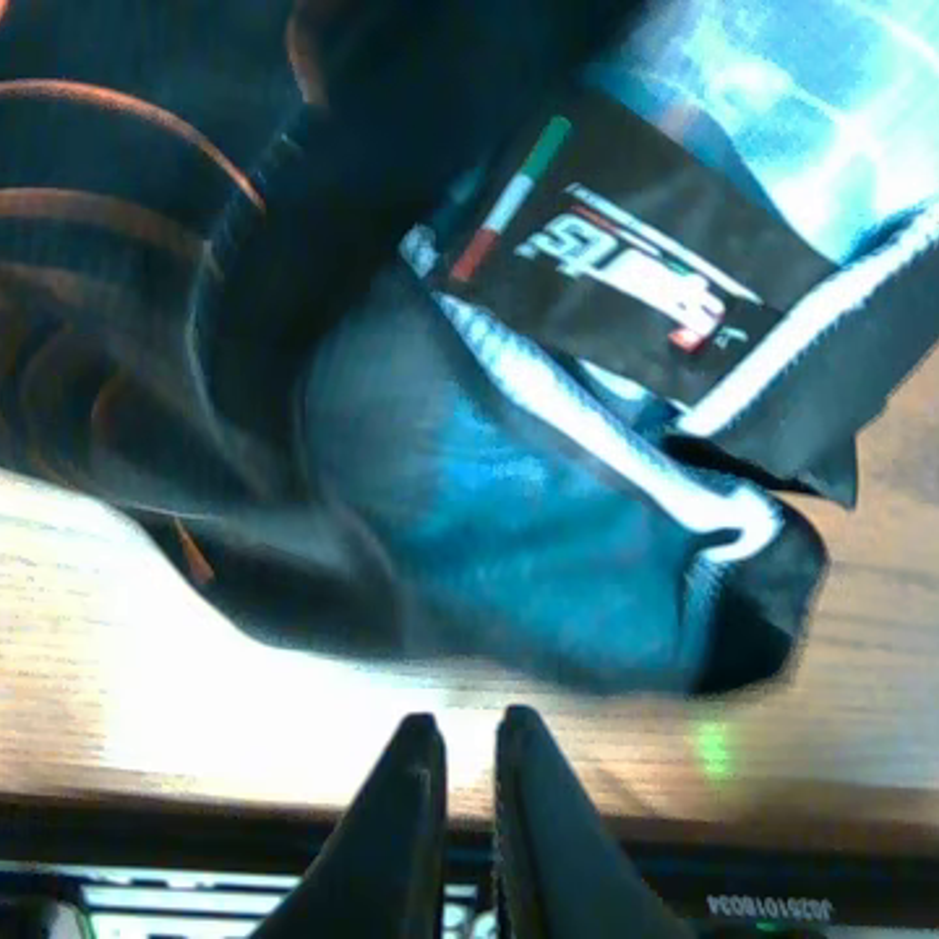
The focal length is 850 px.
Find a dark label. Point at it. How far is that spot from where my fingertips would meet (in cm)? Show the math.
Where the fingertips would meet: pixel (465, 776), depth ≈ 9.5 cm
Dark label: pixel (627, 259), depth ≈ 11.3 cm
Ahead = object depth - fingertip depth = 11.3 - 9.5 = 1.8 cm
Right of the fingertips ≈ 2.2 cm
Down from the fingertips ≈ -6.2 cm
Total distance = √(ahead² + right² + down²) = √(1.8² + 2.2² + (-6.2)²) = 6.8 cm
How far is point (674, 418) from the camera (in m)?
0.14
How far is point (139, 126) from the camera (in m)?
0.15
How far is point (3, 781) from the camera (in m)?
0.27
